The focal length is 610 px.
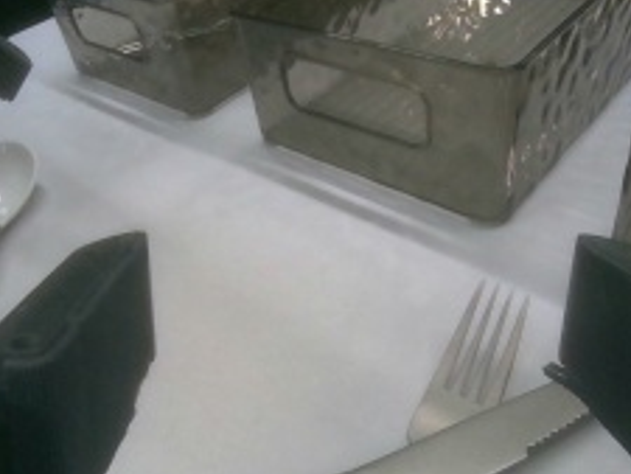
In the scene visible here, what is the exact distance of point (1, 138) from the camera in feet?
1.29

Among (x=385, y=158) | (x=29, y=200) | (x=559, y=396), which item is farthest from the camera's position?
(x=29, y=200)

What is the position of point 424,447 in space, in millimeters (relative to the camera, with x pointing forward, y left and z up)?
(194, -34, -66)

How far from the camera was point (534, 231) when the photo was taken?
0.27 m

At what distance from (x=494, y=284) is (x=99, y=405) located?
196 millimetres

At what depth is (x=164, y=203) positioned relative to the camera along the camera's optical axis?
1.042ft

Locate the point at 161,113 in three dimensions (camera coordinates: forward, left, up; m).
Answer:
(0.390, 0.099, 0.080)

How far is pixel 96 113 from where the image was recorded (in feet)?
1.32

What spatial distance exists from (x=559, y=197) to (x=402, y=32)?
0.626 ft

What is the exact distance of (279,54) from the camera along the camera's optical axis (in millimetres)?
291

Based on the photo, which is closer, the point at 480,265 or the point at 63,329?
the point at 63,329

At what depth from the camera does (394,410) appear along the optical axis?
0.21m

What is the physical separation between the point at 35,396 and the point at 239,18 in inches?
10.33

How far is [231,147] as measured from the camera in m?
0.35

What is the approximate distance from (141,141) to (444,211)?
192 mm

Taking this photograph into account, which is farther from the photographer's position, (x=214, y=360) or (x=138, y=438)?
(x=214, y=360)

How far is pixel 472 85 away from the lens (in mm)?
228

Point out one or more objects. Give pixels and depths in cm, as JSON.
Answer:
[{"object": "crossed stainless-steel fork", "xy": [461, 360], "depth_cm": 22.2}]
